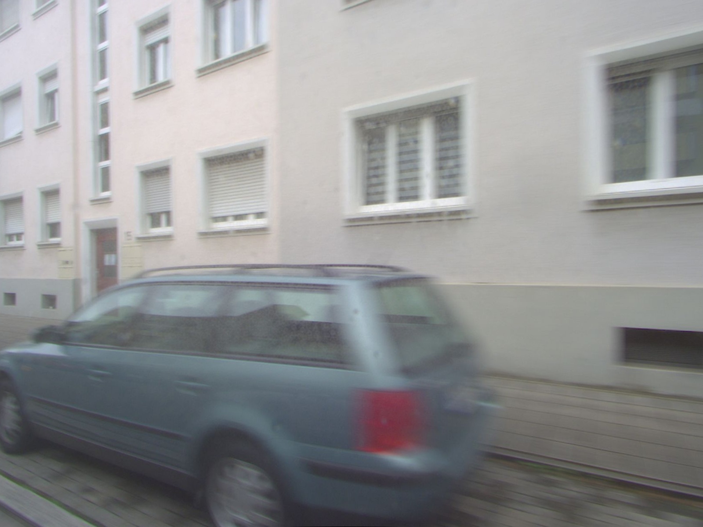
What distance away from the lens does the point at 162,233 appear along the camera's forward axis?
365 inches

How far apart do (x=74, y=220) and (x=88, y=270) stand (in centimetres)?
133

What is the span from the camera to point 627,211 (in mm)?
4684

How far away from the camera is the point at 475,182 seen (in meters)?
5.48

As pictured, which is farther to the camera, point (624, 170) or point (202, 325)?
point (624, 170)

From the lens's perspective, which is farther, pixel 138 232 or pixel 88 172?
pixel 88 172

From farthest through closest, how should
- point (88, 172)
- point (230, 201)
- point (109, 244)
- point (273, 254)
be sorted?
point (109, 244)
point (88, 172)
point (230, 201)
point (273, 254)

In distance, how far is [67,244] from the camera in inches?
442

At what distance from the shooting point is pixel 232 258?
8.12 meters

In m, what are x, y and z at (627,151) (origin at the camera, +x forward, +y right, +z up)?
(4.94, 3.09, 1.21)

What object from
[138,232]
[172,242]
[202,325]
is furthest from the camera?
[138,232]

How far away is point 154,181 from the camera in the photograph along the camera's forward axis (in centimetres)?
966

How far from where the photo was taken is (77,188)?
1109cm

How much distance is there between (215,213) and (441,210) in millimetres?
4819

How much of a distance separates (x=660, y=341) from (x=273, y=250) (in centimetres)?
562

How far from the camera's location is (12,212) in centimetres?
1328

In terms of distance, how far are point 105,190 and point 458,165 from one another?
32.6ft

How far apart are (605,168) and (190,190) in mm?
7250

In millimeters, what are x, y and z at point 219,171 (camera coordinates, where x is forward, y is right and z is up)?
(8589, -2662, 1762)

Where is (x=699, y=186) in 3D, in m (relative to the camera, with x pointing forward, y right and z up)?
(4.55, 3.58, 0.76)

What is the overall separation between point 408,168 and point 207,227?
4474 millimetres

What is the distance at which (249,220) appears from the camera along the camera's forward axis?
8210 millimetres

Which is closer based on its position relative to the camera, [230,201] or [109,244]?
[230,201]
